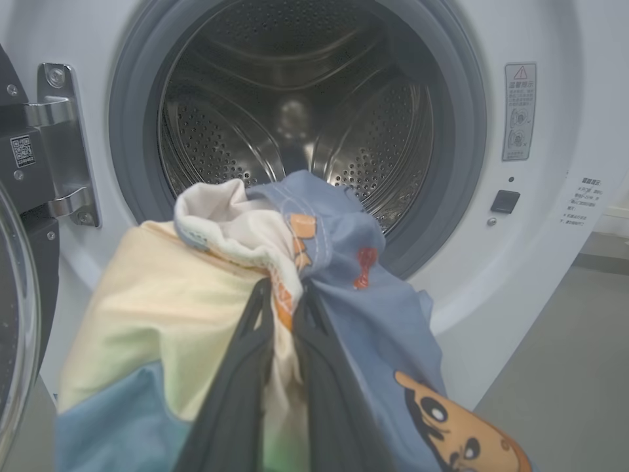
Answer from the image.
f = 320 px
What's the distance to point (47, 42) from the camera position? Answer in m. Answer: 0.207 meters.
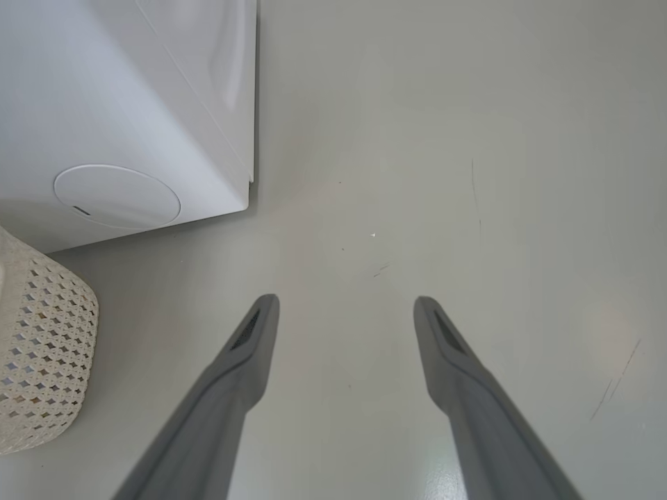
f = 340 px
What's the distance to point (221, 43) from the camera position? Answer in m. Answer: 0.337 meters.
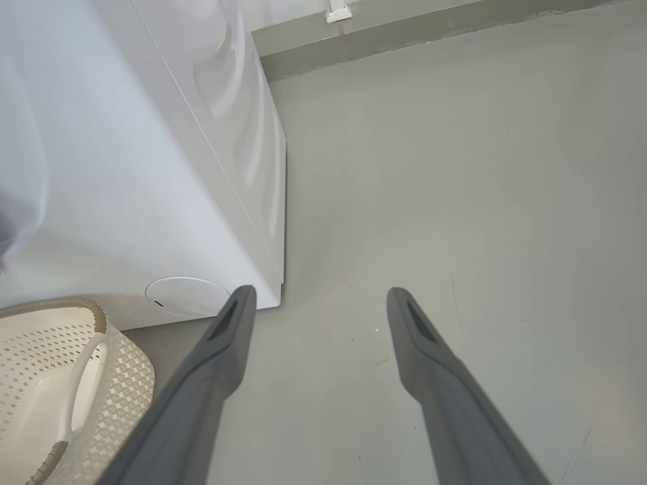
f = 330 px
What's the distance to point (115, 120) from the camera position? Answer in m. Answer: 0.220 meters.
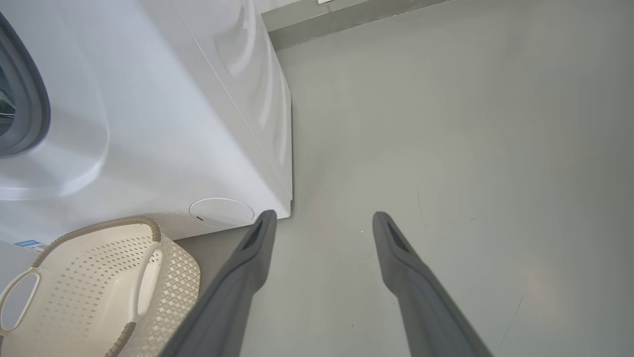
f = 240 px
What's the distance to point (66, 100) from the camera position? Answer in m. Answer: 0.241 meters.
